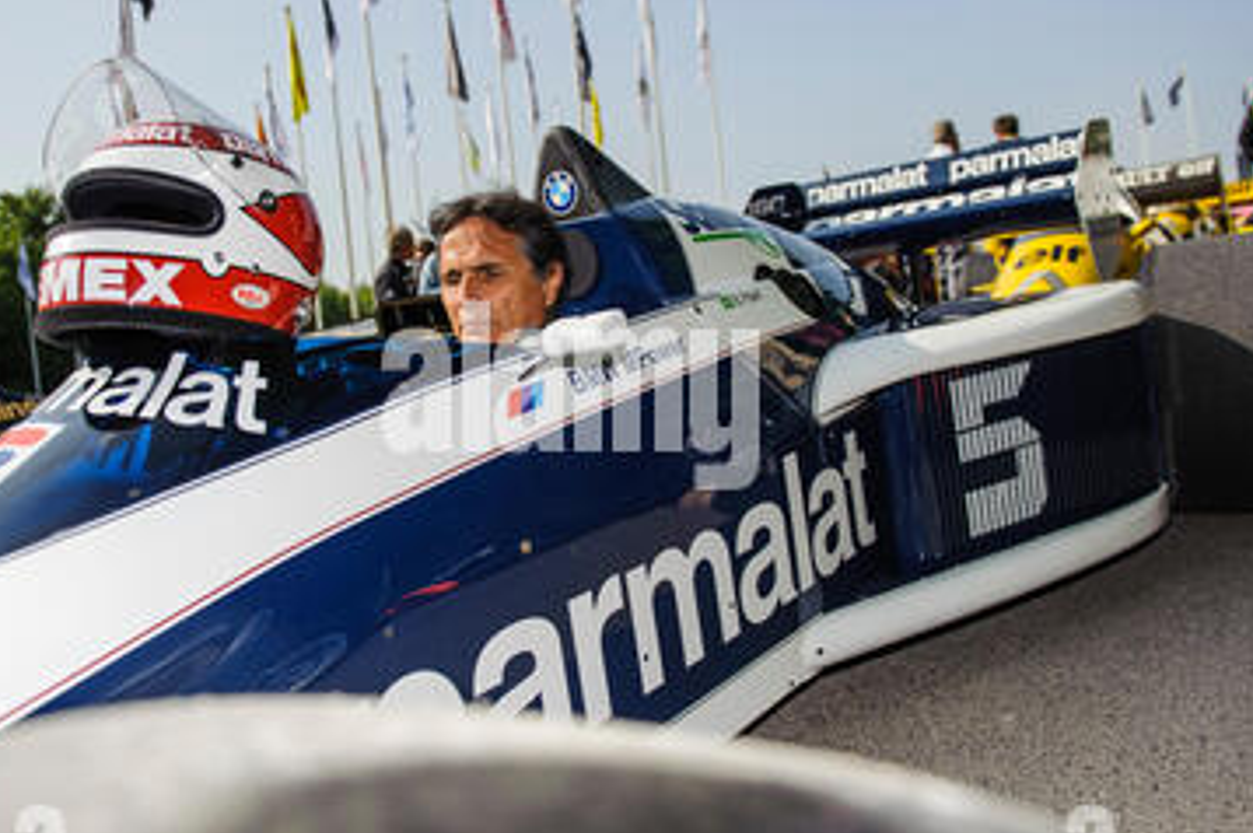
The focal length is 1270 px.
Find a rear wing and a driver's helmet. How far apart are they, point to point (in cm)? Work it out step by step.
Rear wing: at (985, 194), depth ≈ 262.5 cm
Driver's helmet: at (169, 218), depth ≈ 133.1 cm
Offset across the image ≈ 130.5 cm
Depth offset = 262.5 − 133.1 = 129.4 cm
Distance = √(offset across the image² + depth offset²) = √(130.5² + 129.4²) = 183.8 cm
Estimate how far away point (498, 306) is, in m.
1.651
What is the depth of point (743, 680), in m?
1.343
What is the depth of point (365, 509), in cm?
109.6
